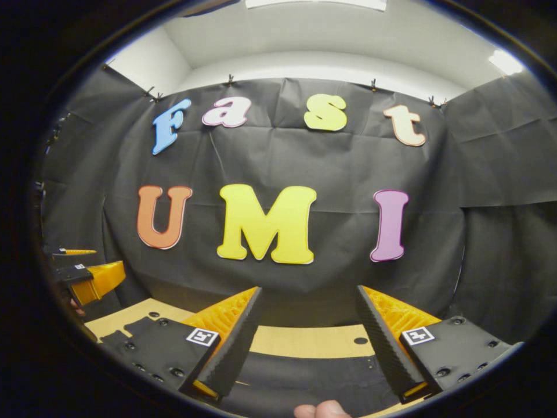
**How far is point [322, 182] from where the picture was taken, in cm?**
68.3 cm

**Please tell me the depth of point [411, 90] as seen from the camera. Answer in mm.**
737 mm

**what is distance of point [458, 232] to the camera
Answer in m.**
0.563 m

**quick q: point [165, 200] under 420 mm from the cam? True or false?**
false

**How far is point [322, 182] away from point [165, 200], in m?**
0.655 m

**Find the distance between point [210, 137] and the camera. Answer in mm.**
726 mm

